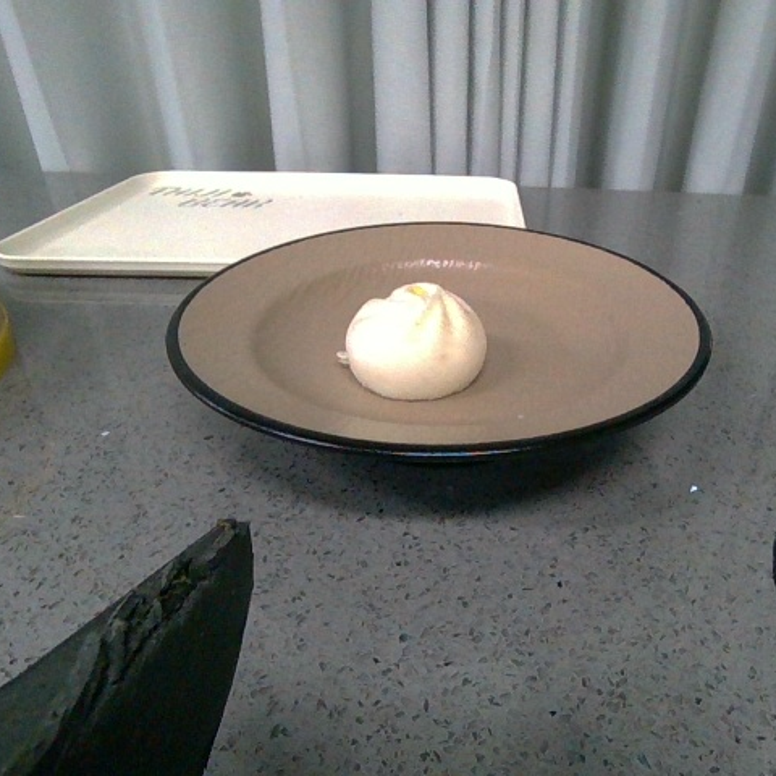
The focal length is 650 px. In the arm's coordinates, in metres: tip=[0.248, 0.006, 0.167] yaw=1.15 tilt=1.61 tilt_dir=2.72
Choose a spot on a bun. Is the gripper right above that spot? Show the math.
Bun: at (413, 343)
Spot straight below the gripper: below the image
Gap right in the image ≈ -0.023 m
Gap up in the image ≈ 0.150 m
Image right, in the arm's axes = (cos(yaw), sin(yaw)) = (cos(1.15), sin(1.15)) = (0.408, 0.913)
Image up, in the arm's axes = (-sin(yaw), cos(yaw)) = (-0.913, 0.408)
Move = gap right · image right + gap up · image up = -0.023 · (0.408, 0.913) + 0.150 · (-0.913, 0.408) = (-0.146, 0.040) m
Goal = tip + move = (0.248, 0.006) + (-0.146, 0.040) = (0.102, 0.046) m
Distance to move = √((-0.146)² + 0.040²) = 0.151 m
Lined up (within 0.02 m)? 0.151 ≥ 0.02, so no
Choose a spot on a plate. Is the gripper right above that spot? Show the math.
Plate: at (610, 350)
Spot straight below the gripper: below the image
Gap right in the image ≈ 0.061 m
Gap up in the image ≈ 0.182 m
Image right, in the arm's axes = (cos(yaw), sin(yaw)) = (cos(1.15), sin(1.15)) = (0.408, 0.913)
Image up, in the arm's axes = (-sin(yaw), cos(yaw)) = (-0.913, 0.408)
Move = gap right · image right + gap up · image up = 0.061 · (0.408, 0.913) + 0.182 · (-0.913, 0.408) = (-0.141, 0.130) m
Goal = tip + move = (0.248, 0.006) + (-0.141, 0.130) = (0.107, 0.136) m
Distance to move = √((-0.141)² + 0.130²) = 0.192 m
Lined up (within 0.02 m)? 0.192 ≥ 0.02, so no
